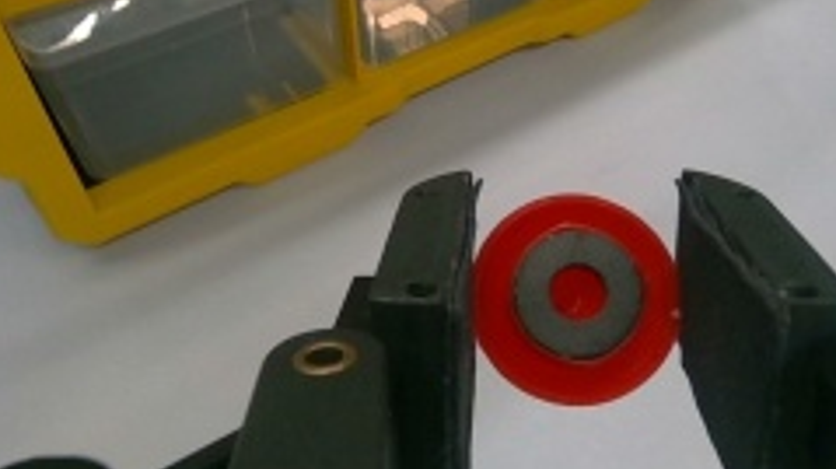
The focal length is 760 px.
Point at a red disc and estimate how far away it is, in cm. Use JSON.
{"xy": [564, 379], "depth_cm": 9.0}
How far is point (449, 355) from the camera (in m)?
0.076
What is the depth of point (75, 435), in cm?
25.5
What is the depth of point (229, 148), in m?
0.314
